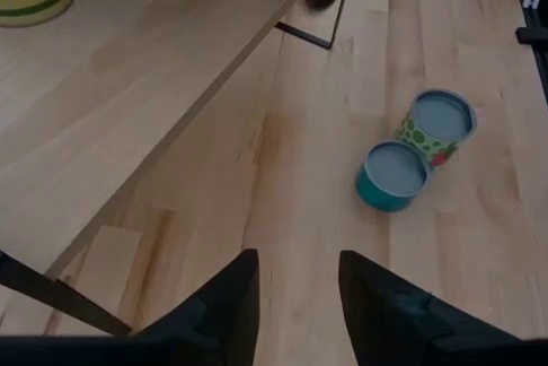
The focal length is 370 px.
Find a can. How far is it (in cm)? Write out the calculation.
Location: (394, 176)
Endpoints: (372, 206), (411, 147)
Apparent size = sqrt((411 - 372)^2 + (206 - 147)^2) = 71 px
Actual size: about 7.3 cm
Depth = focal length * actual size / apparent size = 370 * 7.3 / 71 = 38.0 cm
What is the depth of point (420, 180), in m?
0.348
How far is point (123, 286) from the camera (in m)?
0.306
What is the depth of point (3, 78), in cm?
21.4
